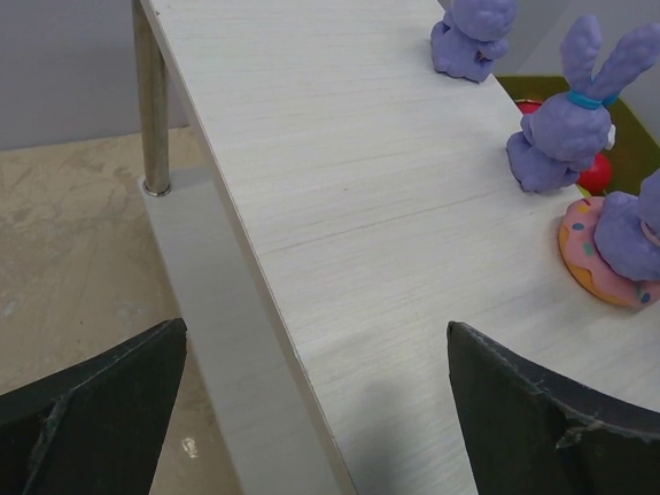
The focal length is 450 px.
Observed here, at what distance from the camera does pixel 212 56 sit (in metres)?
0.23

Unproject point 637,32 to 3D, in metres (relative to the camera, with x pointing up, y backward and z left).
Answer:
(0.086, -0.176, -0.123)

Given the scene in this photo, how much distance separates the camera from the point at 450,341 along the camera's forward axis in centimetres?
14.2

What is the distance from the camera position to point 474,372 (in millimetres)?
117

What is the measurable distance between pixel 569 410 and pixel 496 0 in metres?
0.23

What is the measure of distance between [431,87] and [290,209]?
13.2 centimetres

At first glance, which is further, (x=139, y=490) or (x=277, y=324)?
(x=277, y=324)

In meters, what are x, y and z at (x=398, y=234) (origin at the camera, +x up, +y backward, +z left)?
(0.006, -0.204, -0.031)

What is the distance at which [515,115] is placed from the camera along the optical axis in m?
0.28

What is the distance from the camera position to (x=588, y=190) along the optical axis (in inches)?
28.30

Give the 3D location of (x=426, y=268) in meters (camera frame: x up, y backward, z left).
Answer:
(-0.009, -0.199, -0.043)

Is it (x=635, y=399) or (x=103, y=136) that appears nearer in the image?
(x=635, y=399)

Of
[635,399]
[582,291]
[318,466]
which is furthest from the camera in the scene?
[318,466]

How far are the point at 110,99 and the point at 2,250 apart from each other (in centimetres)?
21.4

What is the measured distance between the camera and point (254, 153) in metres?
0.20

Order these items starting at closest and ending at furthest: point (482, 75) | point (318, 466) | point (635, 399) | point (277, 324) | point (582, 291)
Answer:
1. point (277, 324)
2. point (635, 399)
3. point (582, 291)
4. point (482, 75)
5. point (318, 466)

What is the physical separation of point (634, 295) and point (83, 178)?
578 millimetres

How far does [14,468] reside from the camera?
69 millimetres

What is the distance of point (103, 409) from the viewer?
0.10 meters

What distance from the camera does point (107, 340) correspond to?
471 millimetres

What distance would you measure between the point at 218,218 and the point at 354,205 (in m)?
0.33

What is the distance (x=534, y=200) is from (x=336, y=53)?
0.454 ft

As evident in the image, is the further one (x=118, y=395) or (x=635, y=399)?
(x=635, y=399)
